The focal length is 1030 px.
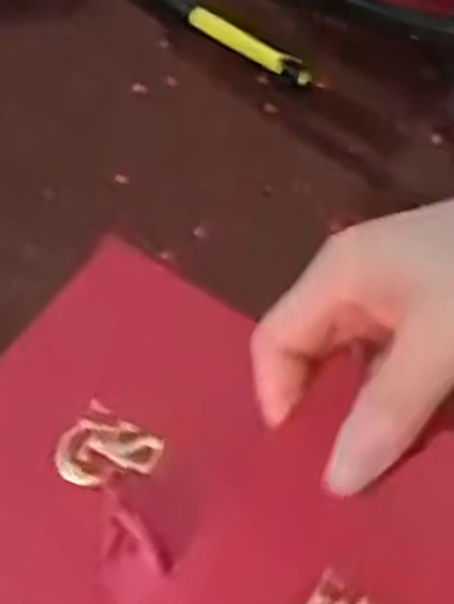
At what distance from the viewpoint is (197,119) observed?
52.2 cm

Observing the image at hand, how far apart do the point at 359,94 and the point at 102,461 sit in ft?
0.860

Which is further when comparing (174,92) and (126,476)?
(174,92)

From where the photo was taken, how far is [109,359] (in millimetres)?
367

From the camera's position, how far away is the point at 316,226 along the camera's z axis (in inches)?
19.10

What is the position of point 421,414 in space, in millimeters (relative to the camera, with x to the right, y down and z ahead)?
(57, 33, 300)

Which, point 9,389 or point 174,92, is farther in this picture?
point 174,92

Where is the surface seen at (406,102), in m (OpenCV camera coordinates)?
(0.091, -0.100, 0.516)

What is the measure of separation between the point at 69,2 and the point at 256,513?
0.354 meters

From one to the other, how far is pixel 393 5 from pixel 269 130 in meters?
0.116

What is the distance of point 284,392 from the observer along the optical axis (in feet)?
1.012

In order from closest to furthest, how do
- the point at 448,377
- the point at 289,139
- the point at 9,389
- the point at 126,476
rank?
the point at 448,377
the point at 126,476
the point at 9,389
the point at 289,139

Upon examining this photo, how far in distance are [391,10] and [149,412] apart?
31.2 centimetres

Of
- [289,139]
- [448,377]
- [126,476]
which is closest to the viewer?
[448,377]

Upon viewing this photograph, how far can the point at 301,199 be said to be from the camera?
49.3 centimetres

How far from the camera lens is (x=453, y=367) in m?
0.300

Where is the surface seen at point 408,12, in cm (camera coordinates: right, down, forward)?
(9.8, -15.7, 55.6)

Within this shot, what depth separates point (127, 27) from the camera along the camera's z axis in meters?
0.554

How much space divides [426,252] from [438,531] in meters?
0.082

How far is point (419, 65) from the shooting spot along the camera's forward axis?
0.524 metres

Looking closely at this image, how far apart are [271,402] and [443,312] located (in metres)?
0.058

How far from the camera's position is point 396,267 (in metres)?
0.301
